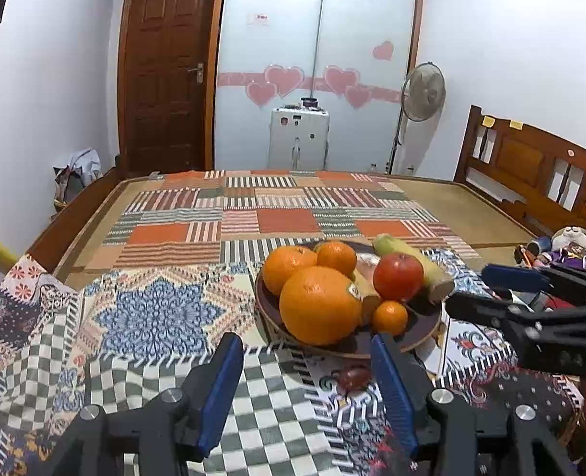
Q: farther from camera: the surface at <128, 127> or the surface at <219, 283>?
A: The surface at <128, 127>
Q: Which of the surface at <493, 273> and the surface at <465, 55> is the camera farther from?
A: The surface at <465, 55>
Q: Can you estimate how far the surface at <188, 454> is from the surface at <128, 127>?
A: Approx. 294.6cm
